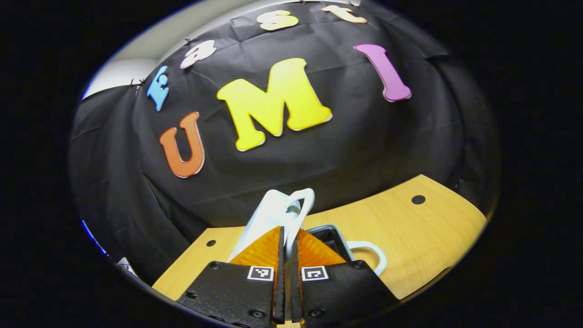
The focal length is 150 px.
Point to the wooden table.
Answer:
(410, 228)

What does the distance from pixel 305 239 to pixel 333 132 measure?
0.394 metres

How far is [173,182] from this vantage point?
1.838 feet

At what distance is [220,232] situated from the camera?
0.559 meters

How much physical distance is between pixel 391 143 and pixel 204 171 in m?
0.740

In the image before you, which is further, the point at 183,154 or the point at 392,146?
the point at 183,154

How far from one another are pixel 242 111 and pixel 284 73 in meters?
0.207

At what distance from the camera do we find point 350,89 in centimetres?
37.9

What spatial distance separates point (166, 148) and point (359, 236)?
0.909m

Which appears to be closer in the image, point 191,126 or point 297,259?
point 297,259

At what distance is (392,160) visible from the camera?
44.4cm

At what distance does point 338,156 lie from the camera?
0.454 m

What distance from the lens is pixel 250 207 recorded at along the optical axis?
1.788 feet

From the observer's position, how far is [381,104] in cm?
38.0

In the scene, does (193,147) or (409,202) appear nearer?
(409,202)

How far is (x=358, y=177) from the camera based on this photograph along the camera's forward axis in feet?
1.557

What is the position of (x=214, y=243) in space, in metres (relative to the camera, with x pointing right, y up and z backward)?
(-0.319, -0.371, -0.463)

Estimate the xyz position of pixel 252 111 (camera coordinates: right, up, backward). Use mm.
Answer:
(-127, 205, -437)
